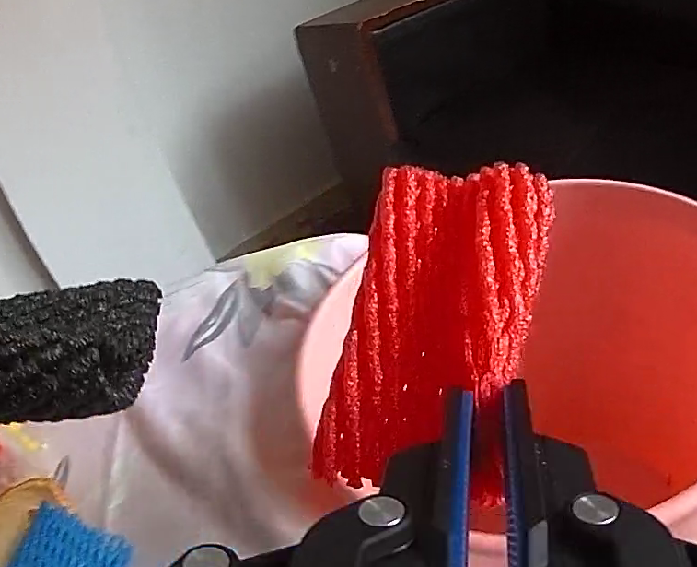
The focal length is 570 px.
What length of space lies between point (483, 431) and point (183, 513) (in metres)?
0.202

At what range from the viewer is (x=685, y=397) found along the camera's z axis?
0.299 meters

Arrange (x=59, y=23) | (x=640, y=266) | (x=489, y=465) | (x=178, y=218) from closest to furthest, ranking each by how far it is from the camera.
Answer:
(x=489, y=465) < (x=640, y=266) < (x=59, y=23) < (x=178, y=218)

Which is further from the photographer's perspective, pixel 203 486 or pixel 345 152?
pixel 345 152

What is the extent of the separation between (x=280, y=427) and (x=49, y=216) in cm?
76.0

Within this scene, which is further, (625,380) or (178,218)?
(178,218)

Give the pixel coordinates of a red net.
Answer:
[448,310]

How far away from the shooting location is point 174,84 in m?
1.107

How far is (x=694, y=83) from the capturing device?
2.319ft

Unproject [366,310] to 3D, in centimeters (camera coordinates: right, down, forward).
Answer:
(0.5, 0.7, 15.3)

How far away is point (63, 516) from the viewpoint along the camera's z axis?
238 millimetres

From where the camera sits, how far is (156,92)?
1.094 meters

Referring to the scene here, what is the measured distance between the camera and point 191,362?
0.350 metres

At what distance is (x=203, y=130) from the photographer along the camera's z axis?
1187mm

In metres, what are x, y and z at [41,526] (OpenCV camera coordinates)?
(-0.156, 0.116, 0.230)

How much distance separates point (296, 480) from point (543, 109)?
69.3 cm

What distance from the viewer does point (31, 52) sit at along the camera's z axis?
28.76 inches
